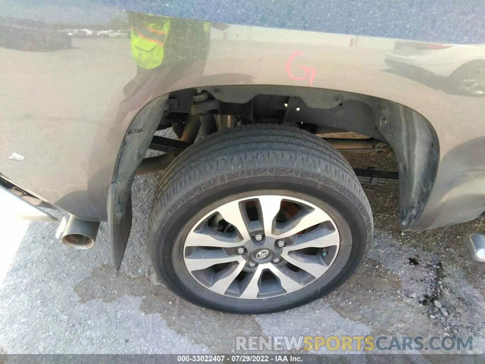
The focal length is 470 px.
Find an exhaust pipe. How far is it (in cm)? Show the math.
Pixel: (80, 233)
Endpoints: (62, 236), (98, 229)
Span in the image = √((98 - 62)² + (236 - 229)²) = 37 px
True span ≈ 13.6 cm
Distance = focal length · true span / span in the image = 470 · 13.6 / 37 = 172.8 cm
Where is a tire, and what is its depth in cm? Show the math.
Pixel: (254, 192)
Endpoints: (147, 235), (368, 206)
Span in the image = √((368 - 147)² + (235 - 206)²) = 223 px
True span ≈ 77.4 cm
Distance = focal length · true span / span in the image = 470 · 77.4 / 223 = 163.1 cm
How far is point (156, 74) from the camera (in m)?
1.285
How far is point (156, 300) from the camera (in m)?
2.022
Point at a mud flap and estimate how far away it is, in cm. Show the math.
Pixel: (119, 229)
Endpoints: (111, 184), (118, 270)
Span in the image = √((118 - 111)² + (270 - 184)²) = 86 px
True span ≈ 31.1 cm
Distance = focal length · true span / span in the image = 470 · 31.1 / 86 = 170.0 cm
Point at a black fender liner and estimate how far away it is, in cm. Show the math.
Pixel: (127, 174)
Endpoints: (114, 265), (151, 101)
Span in the image = √((151 - 114)² + (265 - 101)²) = 168 px
True span ≈ 55.2 cm
Distance = focal length · true span / span in the image = 470 · 55.2 / 168 = 154.4 cm
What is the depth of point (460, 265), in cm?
213.2
